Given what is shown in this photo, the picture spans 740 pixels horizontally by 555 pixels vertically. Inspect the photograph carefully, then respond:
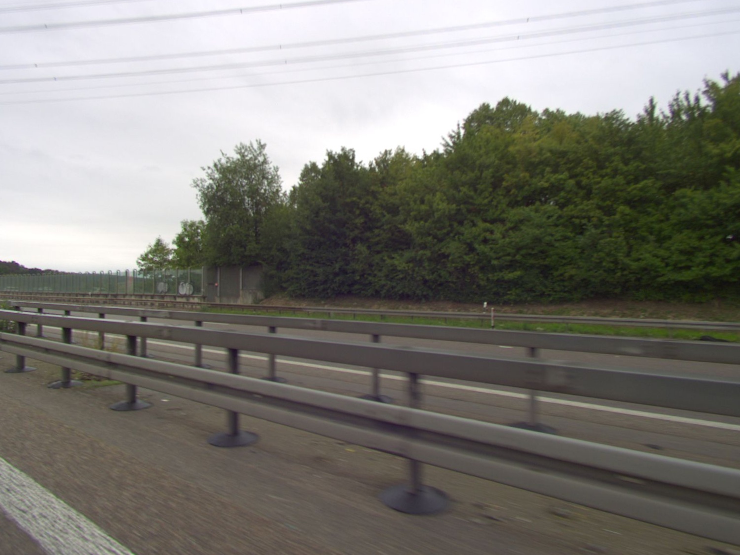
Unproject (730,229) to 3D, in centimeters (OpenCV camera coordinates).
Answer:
(1657, -215, 2435)

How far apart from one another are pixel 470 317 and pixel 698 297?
1098cm

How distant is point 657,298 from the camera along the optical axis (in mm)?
26800

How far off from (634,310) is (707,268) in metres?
3.65

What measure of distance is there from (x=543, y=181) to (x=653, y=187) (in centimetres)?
556

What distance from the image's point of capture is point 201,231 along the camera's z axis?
4846cm

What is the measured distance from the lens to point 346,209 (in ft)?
116

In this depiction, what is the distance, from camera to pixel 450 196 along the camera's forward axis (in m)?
32.2

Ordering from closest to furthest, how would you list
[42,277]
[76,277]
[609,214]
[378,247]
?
[609,214], [378,247], [76,277], [42,277]

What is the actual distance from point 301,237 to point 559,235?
17.6 meters

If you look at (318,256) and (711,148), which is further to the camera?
(318,256)

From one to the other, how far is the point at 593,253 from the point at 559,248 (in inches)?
66.7

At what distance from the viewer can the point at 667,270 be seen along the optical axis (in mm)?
25681

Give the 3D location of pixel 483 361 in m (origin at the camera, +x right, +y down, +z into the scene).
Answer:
(2.51, 1.82, 11.29)

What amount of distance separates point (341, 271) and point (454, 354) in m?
23.2

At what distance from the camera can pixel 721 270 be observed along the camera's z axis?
80.7 feet

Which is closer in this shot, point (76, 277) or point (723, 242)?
point (723, 242)

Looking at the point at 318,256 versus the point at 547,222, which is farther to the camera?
the point at 318,256

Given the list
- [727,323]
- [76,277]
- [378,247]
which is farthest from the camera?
[76,277]

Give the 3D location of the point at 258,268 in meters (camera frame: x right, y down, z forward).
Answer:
(-9.66, -0.73, 41.66)

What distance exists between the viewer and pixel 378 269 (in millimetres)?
34324

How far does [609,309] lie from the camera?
27.4 meters

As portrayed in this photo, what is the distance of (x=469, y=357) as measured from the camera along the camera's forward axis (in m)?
12.0
